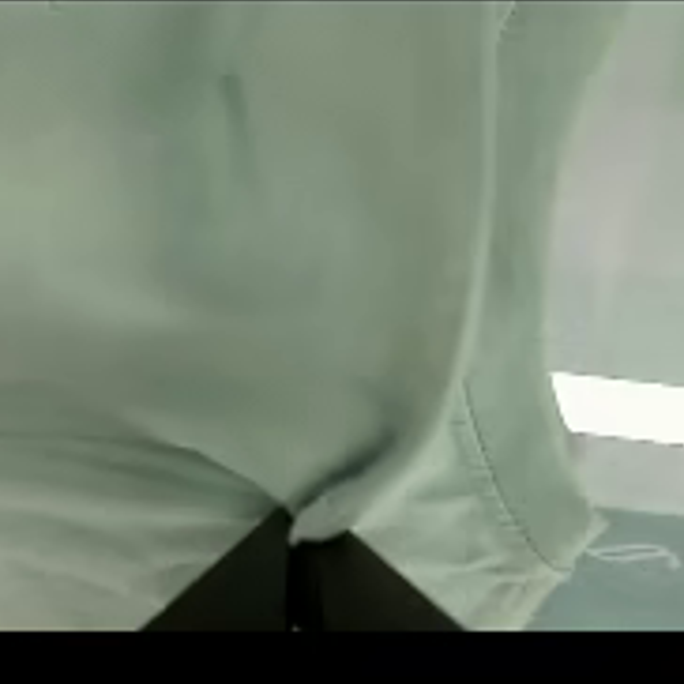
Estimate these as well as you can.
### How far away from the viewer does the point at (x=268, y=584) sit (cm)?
14.8cm.

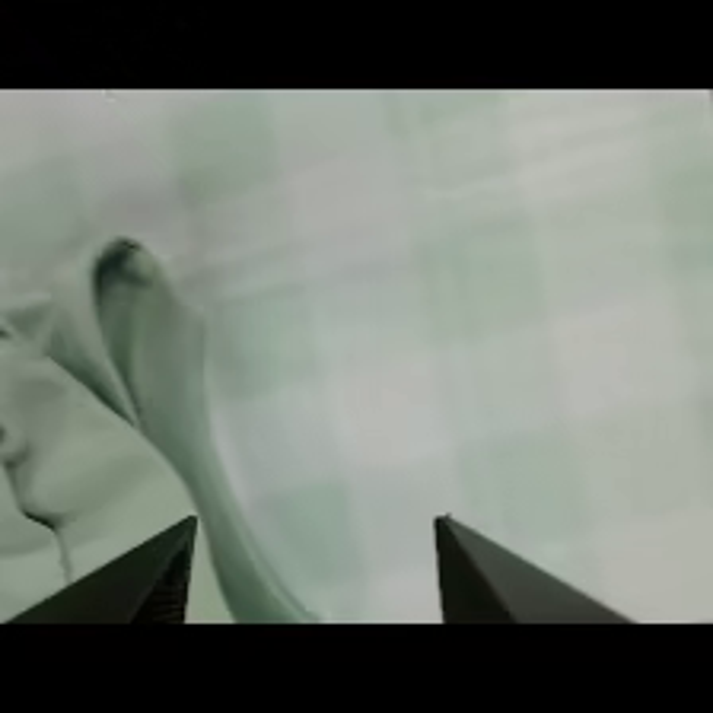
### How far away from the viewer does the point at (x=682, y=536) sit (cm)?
25.9cm.

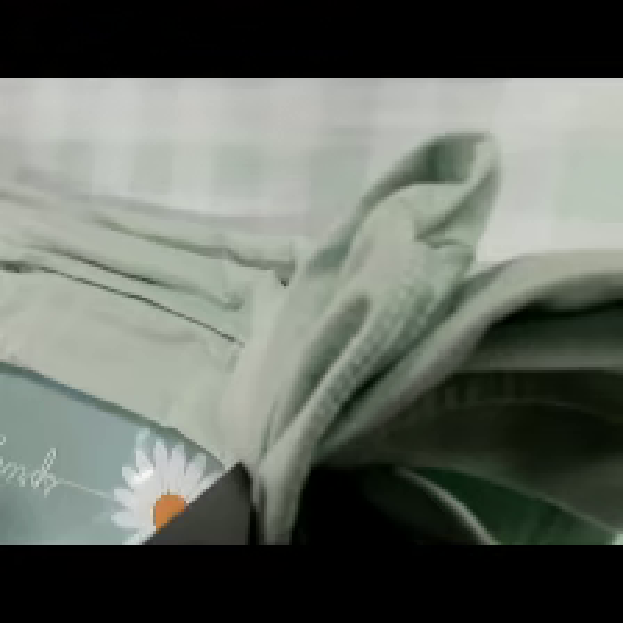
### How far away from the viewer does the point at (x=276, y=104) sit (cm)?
44.7cm.

